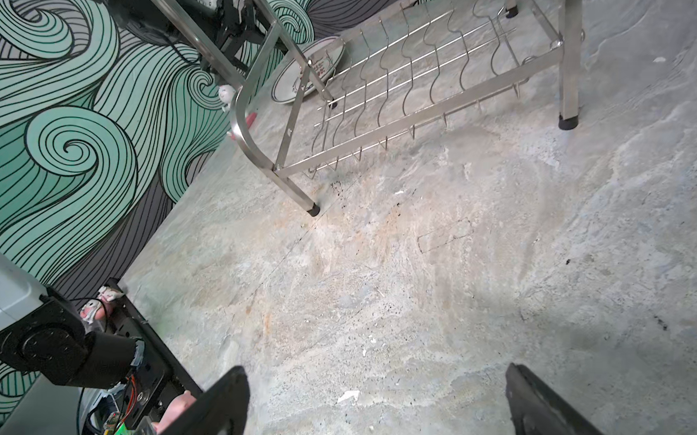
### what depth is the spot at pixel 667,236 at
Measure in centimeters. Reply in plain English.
The camera is separated from the spot at pixel 667,236 by 17.3 centimeters.

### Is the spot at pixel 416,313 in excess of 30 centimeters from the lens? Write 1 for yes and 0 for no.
0

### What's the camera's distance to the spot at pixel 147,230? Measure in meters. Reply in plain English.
From the viewpoint of this photo, the spot at pixel 147,230 is 0.706 meters away.

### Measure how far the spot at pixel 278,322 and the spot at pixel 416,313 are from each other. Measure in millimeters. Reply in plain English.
The spot at pixel 278,322 and the spot at pixel 416,313 sit about 168 millimeters from each other.

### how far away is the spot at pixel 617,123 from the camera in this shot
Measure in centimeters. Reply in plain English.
Along the camera's viewing axis, the spot at pixel 617,123 is 22.8 centimeters out.

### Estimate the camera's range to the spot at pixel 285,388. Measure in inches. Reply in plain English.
The range from the camera to the spot at pixel 285,388 is 11.1 inches.

